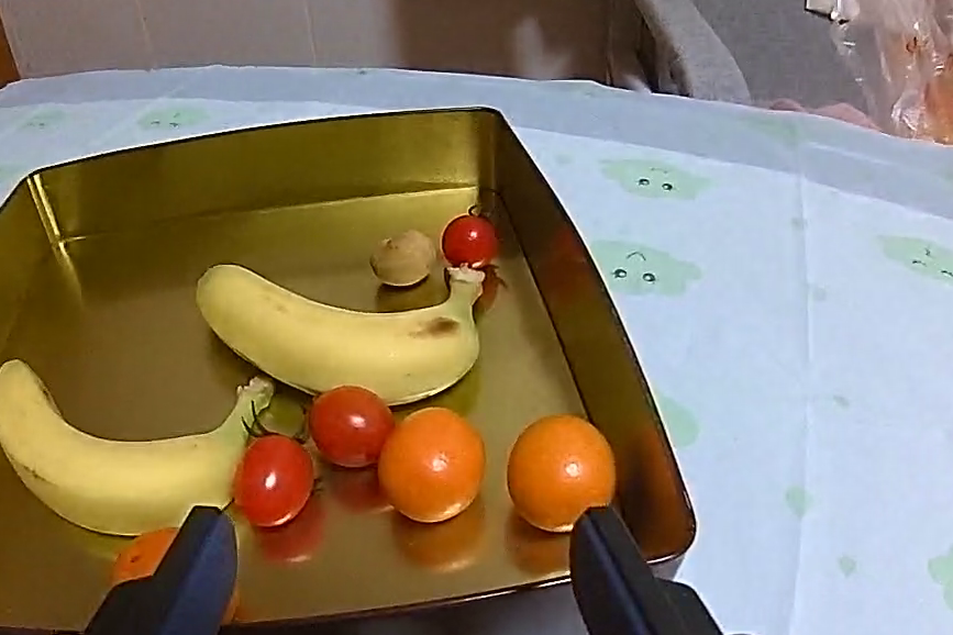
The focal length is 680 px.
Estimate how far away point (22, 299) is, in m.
0.33
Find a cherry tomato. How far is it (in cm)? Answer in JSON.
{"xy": [351, 420], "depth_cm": 22.9}
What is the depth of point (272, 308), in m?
0.26
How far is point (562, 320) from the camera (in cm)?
27.7
